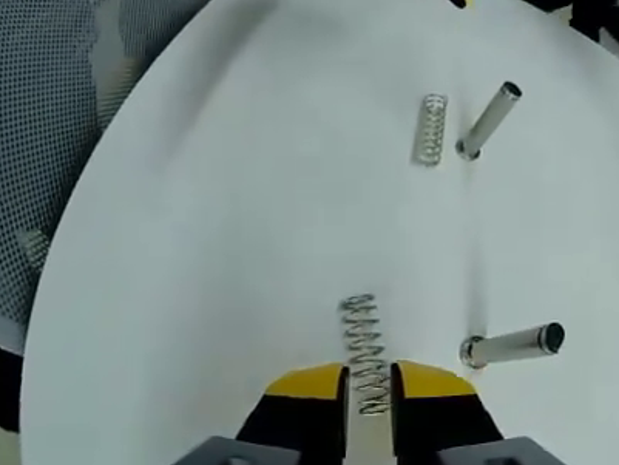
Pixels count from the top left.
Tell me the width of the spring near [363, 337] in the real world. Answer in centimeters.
1.7 centimeters
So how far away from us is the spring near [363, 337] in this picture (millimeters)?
136 millimeters
